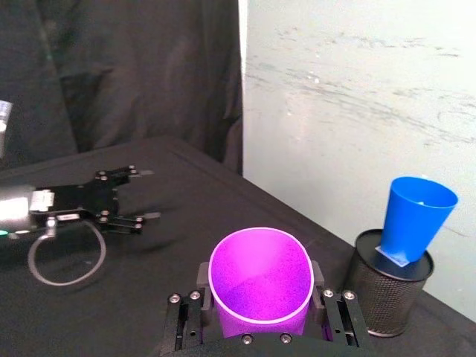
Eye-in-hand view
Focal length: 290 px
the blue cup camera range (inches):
11.6
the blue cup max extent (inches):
3.9
